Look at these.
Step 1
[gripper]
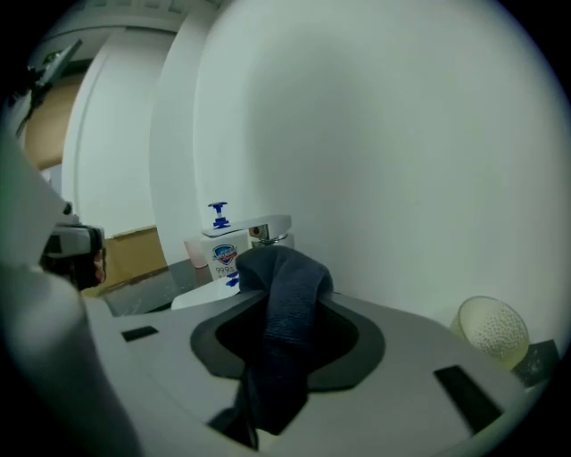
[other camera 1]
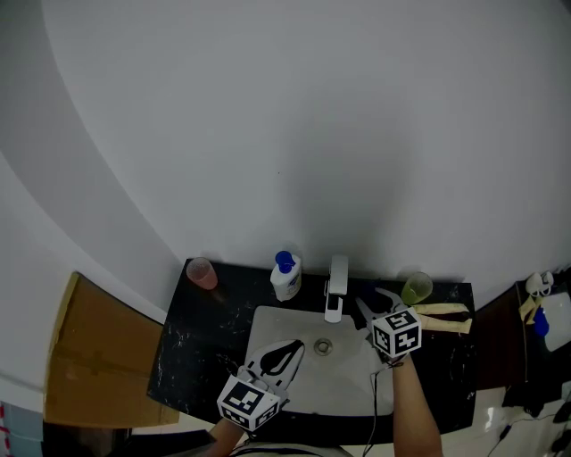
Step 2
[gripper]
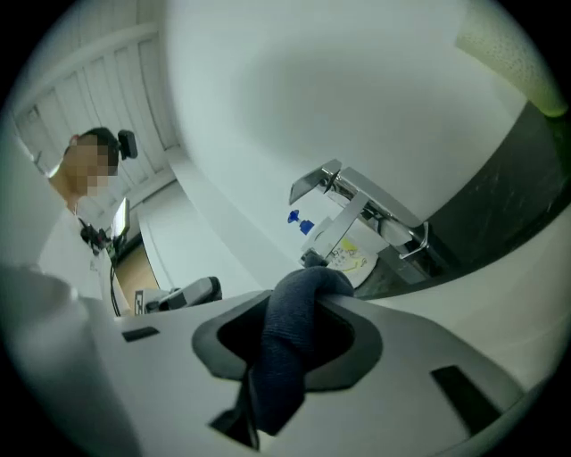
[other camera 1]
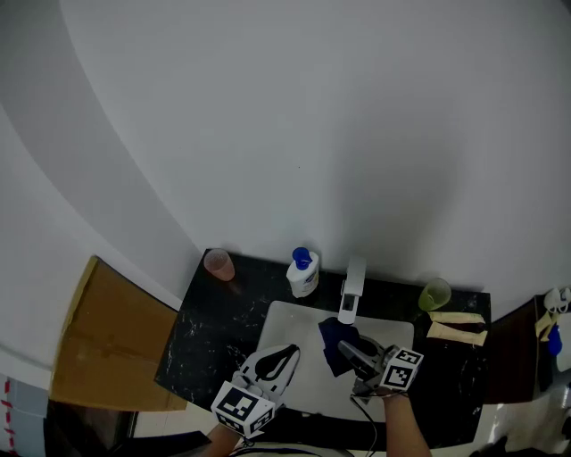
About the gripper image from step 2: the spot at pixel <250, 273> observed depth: 24.7 inches
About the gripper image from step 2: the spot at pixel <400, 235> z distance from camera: 5.6 inches
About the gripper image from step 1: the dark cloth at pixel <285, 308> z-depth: 3.0 inches
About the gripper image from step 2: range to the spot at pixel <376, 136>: 6.2 inches
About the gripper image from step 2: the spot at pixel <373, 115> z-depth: 5.5 inches
